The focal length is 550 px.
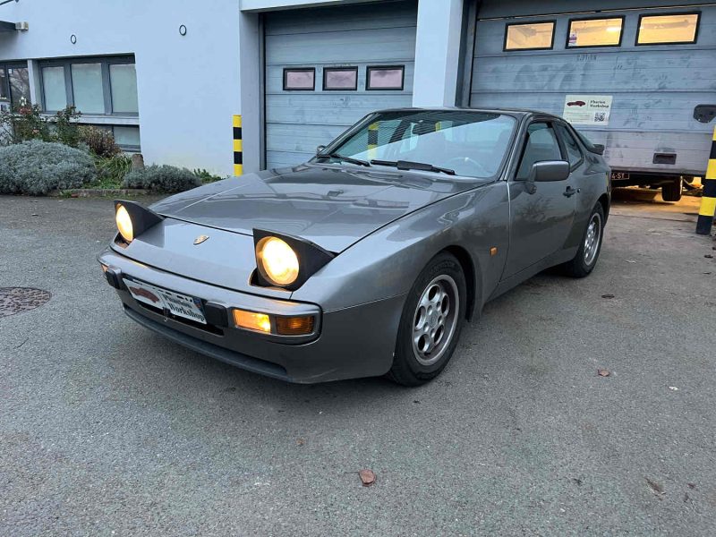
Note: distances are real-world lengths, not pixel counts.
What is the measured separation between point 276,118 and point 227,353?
26.6ft

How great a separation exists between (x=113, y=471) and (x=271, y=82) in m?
8.77

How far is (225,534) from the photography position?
1764mm

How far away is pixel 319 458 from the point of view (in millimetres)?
2170

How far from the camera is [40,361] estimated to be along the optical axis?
288cm

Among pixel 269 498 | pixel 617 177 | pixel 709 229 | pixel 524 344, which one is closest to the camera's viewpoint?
pixel 269 498

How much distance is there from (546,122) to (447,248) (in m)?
1.89

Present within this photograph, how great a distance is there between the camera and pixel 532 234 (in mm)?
3502

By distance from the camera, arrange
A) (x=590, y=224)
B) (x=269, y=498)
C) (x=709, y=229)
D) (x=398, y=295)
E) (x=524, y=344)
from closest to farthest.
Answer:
(x=269, y=498) → (x=398, y=295) → (x=524, y=344) → (x=590, y=224) → (x=709, y=229)

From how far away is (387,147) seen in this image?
144 inches

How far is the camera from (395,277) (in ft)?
7.59

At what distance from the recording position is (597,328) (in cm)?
364

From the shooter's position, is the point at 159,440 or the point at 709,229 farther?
the point at 709,229

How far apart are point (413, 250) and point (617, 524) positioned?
49.4 inches

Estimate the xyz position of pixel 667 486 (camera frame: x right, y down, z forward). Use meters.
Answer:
(1.15, 0.81, 2.06)

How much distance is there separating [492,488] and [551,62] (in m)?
7.21

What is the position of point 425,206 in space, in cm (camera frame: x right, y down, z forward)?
(33, -30, 266)

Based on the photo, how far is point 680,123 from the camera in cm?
727

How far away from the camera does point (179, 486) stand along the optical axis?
1.98 meters

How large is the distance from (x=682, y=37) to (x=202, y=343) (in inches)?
292

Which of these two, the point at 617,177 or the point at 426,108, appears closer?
the point at 426,108

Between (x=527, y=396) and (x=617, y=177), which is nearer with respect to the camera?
(x=527, y=396)

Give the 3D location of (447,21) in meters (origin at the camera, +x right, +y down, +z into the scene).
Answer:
(1.23, -3.39, 7.61)
